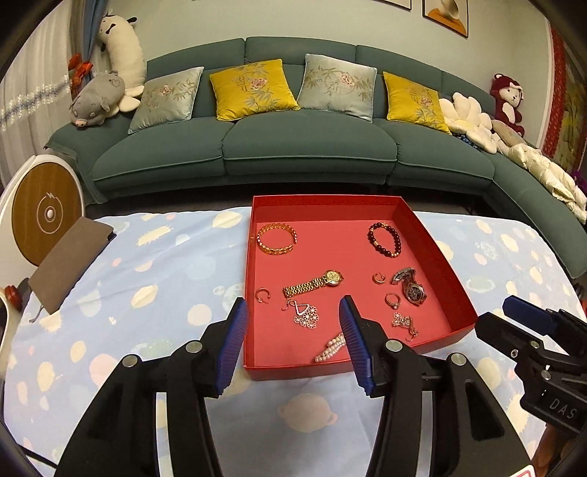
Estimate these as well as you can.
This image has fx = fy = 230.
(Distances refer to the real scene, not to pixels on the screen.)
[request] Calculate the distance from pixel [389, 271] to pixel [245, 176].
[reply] Roughly 72.8 centimetres.
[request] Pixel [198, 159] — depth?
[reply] 77.0 centimetres from the camera.
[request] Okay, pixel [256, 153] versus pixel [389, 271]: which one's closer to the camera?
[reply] Pixel [389, 271] sits closer.
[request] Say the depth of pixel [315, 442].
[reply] That's 14.2 centimetres.
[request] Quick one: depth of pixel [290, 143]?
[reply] Looks like 78.1 centimetres.
